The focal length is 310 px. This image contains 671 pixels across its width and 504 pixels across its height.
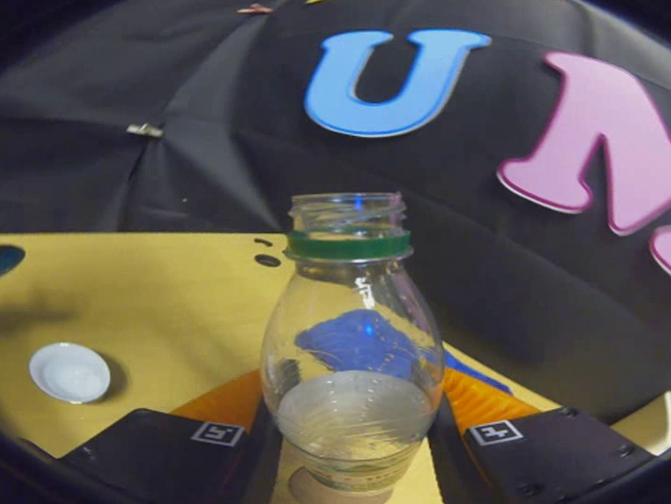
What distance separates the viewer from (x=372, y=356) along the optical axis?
0.272ft

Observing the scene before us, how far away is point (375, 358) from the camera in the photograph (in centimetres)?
8.3

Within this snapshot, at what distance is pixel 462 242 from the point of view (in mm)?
457

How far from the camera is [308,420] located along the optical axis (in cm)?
8.5

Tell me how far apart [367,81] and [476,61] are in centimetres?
19.1

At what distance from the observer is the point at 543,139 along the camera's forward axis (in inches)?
12.41

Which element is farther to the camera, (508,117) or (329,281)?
(508,117)

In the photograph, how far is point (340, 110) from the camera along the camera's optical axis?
471 mm

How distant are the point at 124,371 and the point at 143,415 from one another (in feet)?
0.80

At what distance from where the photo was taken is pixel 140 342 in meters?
0.29

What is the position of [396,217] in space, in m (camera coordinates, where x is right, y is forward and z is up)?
(0.019, 0.088, 0.012)

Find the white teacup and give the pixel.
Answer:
[70,372]

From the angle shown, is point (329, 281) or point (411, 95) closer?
point (329, 281)

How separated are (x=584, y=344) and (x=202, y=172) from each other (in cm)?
89.0

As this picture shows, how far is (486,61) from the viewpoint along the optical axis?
0.33 m

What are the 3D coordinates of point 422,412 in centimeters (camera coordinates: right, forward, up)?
(2.9, 8.5, -6.2)

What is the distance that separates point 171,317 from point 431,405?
376mm

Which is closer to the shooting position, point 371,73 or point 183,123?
point 371,73

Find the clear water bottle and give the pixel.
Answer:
(352, 353)
